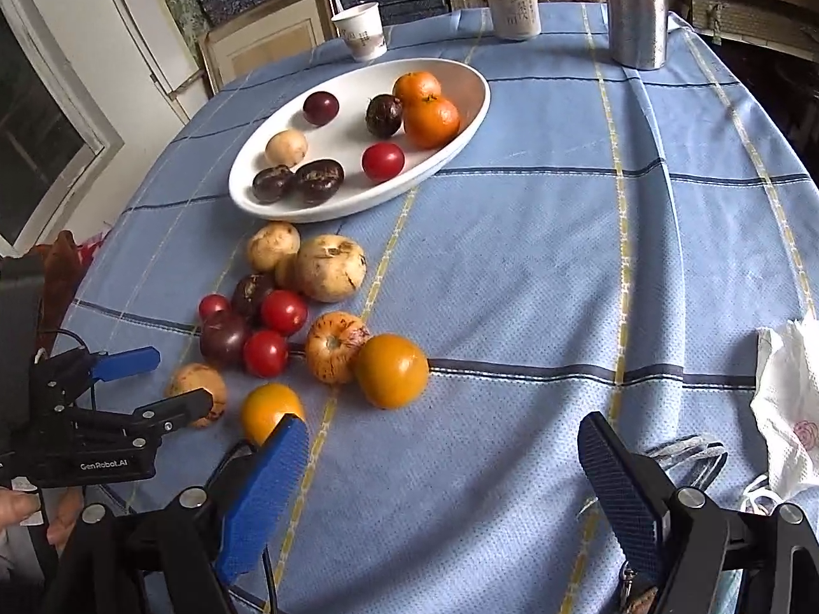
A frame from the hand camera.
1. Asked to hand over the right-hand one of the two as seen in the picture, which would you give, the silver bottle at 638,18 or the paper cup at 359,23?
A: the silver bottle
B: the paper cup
A
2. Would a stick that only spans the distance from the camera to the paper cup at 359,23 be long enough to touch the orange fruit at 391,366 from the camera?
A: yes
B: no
A
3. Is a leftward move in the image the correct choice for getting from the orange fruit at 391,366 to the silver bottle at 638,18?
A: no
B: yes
A
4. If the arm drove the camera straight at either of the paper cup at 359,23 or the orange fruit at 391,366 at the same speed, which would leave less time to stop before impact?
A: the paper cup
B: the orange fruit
B
